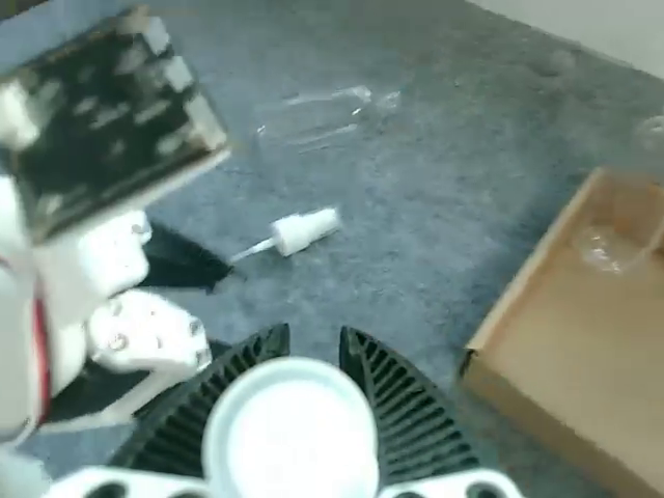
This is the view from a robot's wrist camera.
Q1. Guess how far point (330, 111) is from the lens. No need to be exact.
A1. 377 millimeters

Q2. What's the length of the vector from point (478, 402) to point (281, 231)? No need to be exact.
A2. 144 millimeters

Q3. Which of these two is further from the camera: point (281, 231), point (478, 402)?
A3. point (281, 231)

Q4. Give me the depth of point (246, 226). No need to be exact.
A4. 311 millimeters

